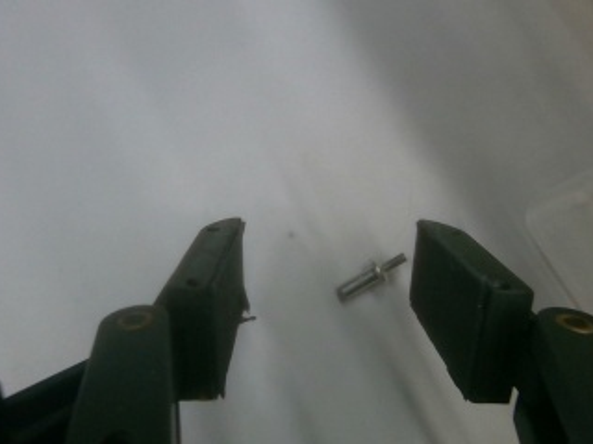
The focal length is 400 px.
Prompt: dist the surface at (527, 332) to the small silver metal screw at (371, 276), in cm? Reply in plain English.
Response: Measured in 3D, the distance from the surface at (527, 332) to the small silver metal screw at (371, 276) is 5.5cm.

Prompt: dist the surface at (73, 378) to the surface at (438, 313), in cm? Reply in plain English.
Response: Measured in 3D, the distance from the surface at (73, 378) to the surface at (438, 313) is 6.9cm.

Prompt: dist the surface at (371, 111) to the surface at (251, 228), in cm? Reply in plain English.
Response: Measured in 3D, the distance from the surface at (371, 111) to the surface at (251, 228) is 5.6cm.

